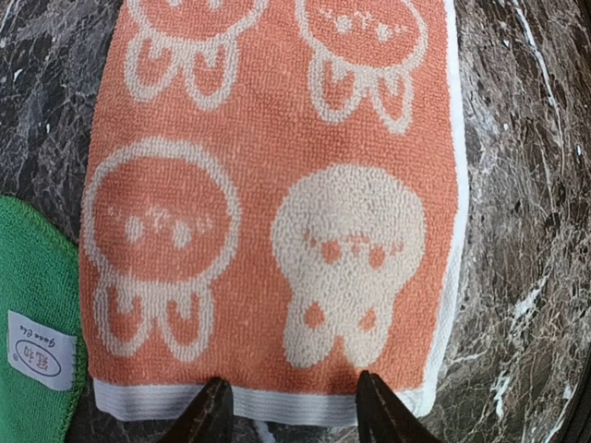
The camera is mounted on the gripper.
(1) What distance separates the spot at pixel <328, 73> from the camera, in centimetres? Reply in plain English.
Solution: The estimated depth of the spot at pixel <328, 73> from the camera is 9.5 cm.
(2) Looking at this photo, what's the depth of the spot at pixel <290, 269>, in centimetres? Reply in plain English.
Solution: The spot at pixel <290, 269> has a depth from the camera of 9.4 cm.
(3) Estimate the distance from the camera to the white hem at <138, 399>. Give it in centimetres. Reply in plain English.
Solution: The depth of the white hem at <138, 399> is 8.9 cm.
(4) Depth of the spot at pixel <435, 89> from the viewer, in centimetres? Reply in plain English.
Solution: The z-distance from the camera to the spot at pixel <435, 89> is 10.1 cm.
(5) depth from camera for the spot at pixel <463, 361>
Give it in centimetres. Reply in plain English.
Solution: Measured from the camera, the spot at pixel <463, 361> is 11.0 cm away.
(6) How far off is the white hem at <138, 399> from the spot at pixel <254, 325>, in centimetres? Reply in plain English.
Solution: The distance of the spot at pixel <254, 325> from the white hem at <138, 399> is about 5.0 cm.
